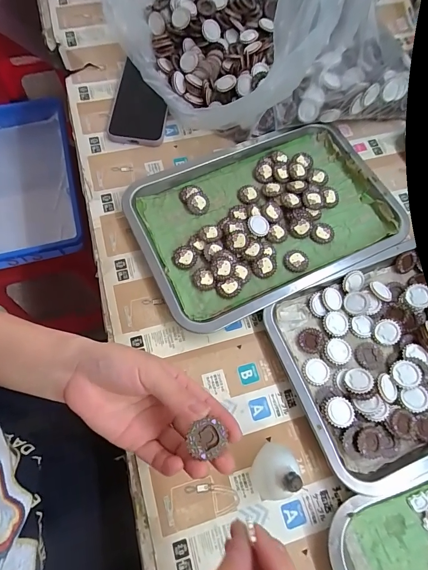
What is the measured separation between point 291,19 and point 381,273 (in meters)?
0.29

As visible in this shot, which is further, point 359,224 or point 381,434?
point 359,224

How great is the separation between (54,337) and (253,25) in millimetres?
542

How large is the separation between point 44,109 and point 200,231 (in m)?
0.59

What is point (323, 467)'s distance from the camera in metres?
0.33

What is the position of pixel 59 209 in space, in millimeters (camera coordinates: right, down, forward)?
(-311, -153, 675)

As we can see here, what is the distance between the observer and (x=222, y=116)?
410 millimetres

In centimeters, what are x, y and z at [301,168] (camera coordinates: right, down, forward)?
(11.6, -15.6, 44.6)

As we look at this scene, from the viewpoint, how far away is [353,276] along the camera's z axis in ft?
1.25

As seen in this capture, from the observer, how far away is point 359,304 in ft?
1.23

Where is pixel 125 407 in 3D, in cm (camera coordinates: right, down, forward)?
(-6.6, 9.2, 25.1)

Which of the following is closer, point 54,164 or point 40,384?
point 40,384

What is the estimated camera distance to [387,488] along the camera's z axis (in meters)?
0.30

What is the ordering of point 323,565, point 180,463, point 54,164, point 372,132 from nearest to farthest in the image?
point 180,463, point 323,565, point 372,132, point 54,164

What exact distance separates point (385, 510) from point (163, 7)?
677 mm

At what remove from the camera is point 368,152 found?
47.9cm

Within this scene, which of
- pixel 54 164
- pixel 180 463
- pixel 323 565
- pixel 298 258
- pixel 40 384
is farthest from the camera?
pixel 54 164

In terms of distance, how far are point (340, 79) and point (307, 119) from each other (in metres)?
0.06

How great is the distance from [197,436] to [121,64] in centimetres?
54.8

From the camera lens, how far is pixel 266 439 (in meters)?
0.33

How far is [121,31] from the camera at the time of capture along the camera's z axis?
0.50 meters

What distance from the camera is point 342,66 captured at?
432 millimetres

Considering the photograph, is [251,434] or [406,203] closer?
[251,434]
